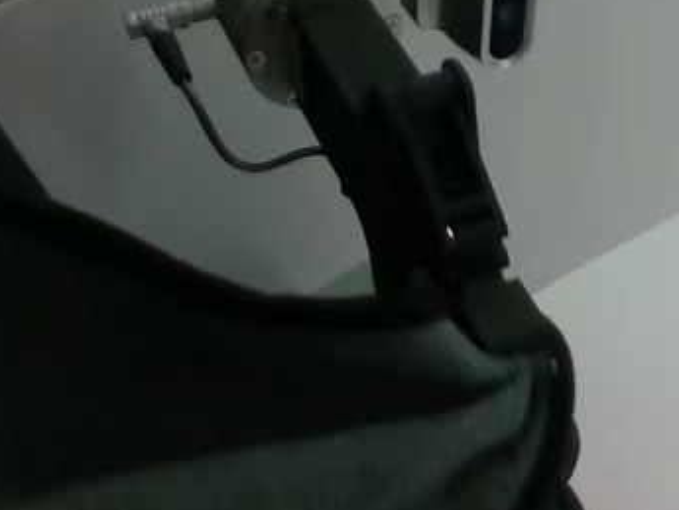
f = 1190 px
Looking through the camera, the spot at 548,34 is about 0.77 meters away.
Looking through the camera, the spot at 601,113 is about 0.81 meters away.
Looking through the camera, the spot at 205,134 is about 0.75 meters away.
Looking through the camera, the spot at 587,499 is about 0.75 meters away.
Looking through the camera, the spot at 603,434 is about 0.78 meters away.
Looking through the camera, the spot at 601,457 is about 0.77 meters away.
